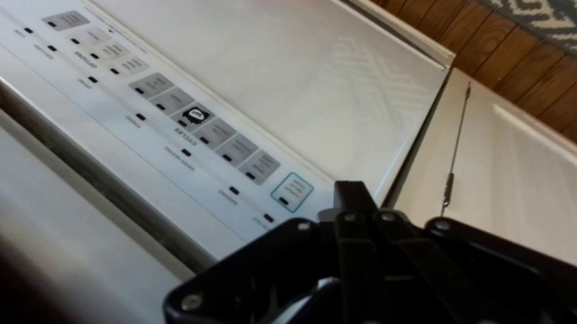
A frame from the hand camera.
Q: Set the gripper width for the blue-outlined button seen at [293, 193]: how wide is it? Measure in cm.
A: 1.8 cm
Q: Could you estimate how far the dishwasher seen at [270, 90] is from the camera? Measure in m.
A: 0.282 m
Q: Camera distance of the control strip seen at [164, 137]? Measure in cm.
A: 19.4 cm
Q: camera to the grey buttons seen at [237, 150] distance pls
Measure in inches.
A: 8.1 in
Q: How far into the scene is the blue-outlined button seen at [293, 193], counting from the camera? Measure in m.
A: 0.200 m
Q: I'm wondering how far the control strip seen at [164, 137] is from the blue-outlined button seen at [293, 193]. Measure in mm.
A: 83 mm
